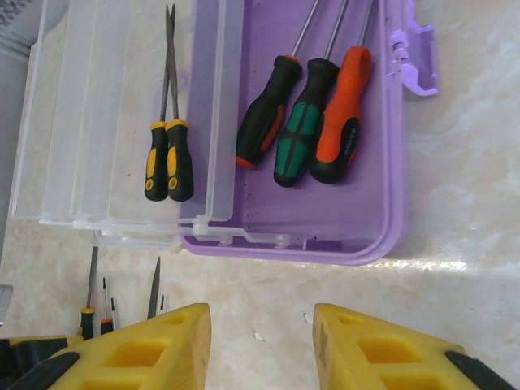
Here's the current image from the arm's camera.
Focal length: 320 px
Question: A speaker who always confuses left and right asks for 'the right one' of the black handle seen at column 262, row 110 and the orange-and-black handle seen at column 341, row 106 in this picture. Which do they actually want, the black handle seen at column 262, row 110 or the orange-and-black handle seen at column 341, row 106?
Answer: The black handle.

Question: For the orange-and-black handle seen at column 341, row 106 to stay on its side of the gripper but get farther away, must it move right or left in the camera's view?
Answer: Right.

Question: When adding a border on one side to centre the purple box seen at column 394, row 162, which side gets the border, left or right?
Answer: Right.

